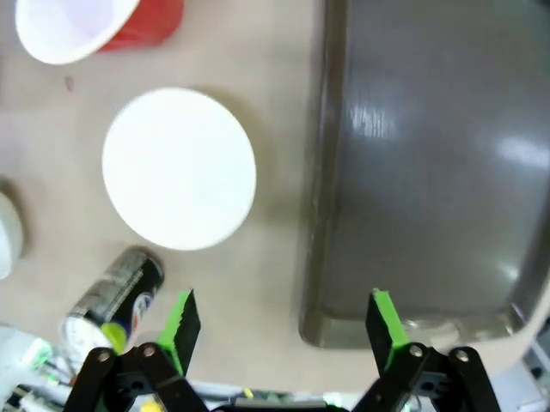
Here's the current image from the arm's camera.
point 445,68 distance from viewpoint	21 centimetres.
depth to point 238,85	23 centimetres.
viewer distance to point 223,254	28 centimetres.
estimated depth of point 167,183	20 centimetres.
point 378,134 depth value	23 centimetres.
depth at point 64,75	22 centimetres.
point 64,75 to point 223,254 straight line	23 centimetres.
